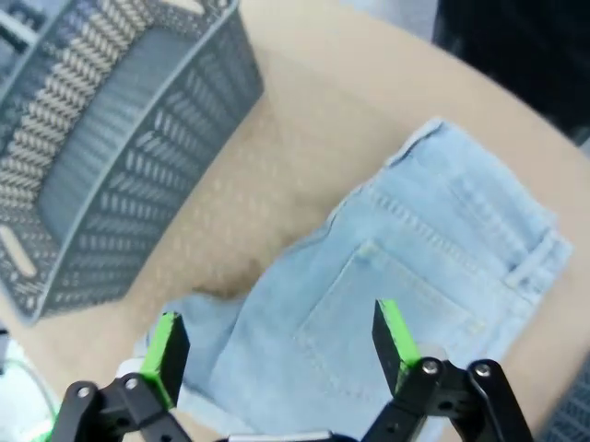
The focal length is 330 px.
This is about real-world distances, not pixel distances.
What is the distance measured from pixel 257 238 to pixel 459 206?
0.569 ft

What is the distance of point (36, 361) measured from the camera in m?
0.337

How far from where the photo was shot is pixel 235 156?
0.313 metres

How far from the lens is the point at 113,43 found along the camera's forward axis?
1.059 ft

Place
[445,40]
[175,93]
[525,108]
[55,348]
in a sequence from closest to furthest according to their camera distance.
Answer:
[175,93] < [525,108] < [55,348] < [445,40]

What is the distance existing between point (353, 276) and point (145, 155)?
6.99 inches

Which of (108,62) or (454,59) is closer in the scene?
(454,59)

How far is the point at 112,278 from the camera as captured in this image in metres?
0.279

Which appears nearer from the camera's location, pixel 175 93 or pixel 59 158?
pixel 175 93

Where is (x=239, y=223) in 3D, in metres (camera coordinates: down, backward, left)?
(-0.005, -0.306, 0.051)

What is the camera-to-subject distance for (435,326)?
0.810ft

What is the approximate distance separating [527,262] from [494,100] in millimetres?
165

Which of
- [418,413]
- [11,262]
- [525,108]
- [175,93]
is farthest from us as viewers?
[525,108]

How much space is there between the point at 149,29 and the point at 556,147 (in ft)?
1.617

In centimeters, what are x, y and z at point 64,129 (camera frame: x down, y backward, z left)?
(-12.6, -33.8, 29.0)

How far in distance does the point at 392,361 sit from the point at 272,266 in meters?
0.169

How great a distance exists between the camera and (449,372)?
92 mm

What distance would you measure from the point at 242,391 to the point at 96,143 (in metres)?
0.319

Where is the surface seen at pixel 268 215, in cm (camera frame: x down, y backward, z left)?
(-1.2, -30.2, 2.3)

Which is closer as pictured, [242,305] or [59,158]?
[242,305]

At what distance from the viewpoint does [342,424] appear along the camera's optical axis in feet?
0.838

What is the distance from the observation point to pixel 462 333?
24.3 cm

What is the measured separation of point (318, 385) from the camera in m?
0.262
